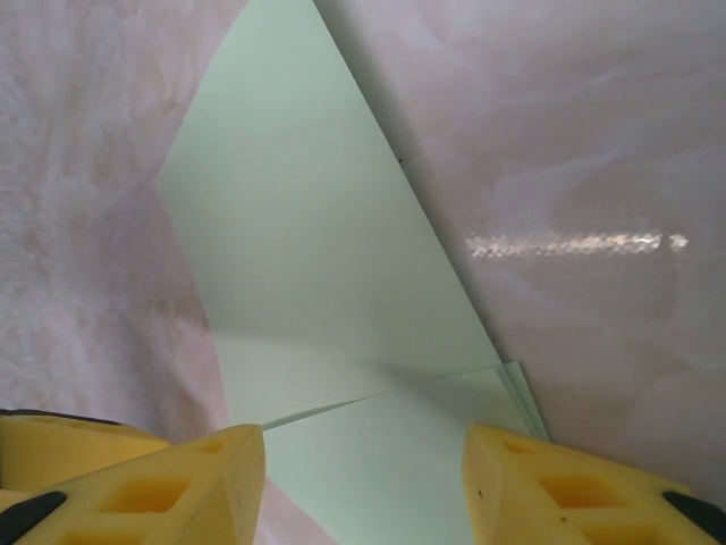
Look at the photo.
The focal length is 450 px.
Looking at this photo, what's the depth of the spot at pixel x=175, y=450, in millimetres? I'd say 78 mm.
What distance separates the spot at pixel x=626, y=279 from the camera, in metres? 0.073 m or so.
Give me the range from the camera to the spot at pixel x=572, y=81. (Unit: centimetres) About 7.5 cm.
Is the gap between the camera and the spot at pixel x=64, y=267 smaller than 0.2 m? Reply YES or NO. NO
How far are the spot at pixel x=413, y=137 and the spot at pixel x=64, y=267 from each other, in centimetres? Roughly 22.4 cm in a straight line.
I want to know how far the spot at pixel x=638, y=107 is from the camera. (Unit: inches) 2.7 in.
